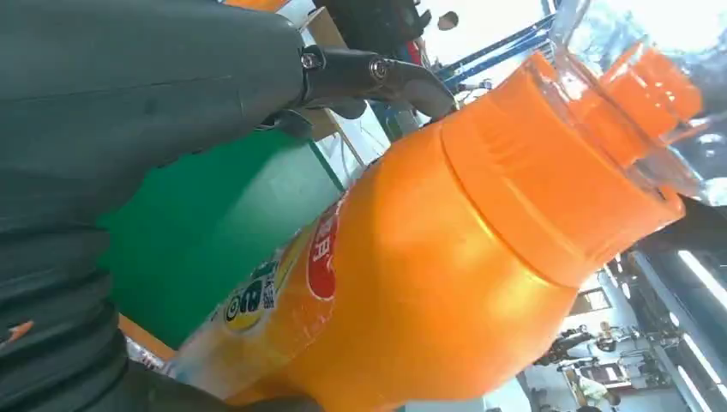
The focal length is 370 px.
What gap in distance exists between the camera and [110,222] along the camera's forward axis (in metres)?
0.339

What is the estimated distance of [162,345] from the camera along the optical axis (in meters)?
0.303

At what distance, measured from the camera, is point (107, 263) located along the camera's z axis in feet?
1.054
